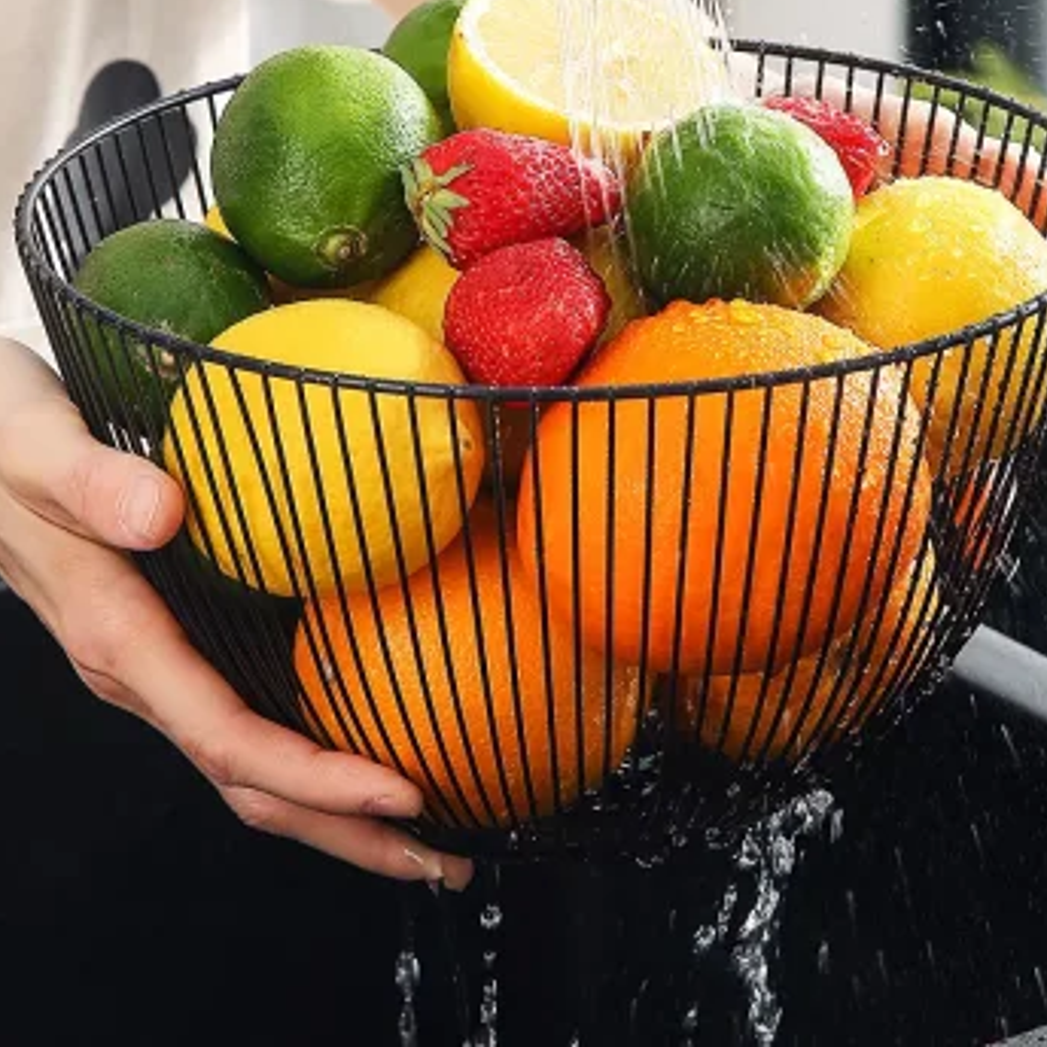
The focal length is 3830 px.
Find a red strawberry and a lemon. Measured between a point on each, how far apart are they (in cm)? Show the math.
Red strawberry: pixel (503, 193), depth ≈ 87.0 cm
Lemon: pixel (324, 451), depth ≈ 83.1 cm
Difference in the image plane ≈ 6.9 cm
Depth difference = 87.0 - 83.1 = 3.9 cm
Distance = √(difference in the image plane² + depth difference²) = √(6.9² + 3.9²) = 7.9 cm
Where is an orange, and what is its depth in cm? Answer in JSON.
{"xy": [722, 491], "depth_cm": 81.3}
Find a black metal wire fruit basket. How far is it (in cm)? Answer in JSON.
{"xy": [591, 512], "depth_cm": 81.8}
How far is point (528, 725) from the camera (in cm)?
86.0
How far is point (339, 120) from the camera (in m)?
0.90
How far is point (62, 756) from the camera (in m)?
1.09
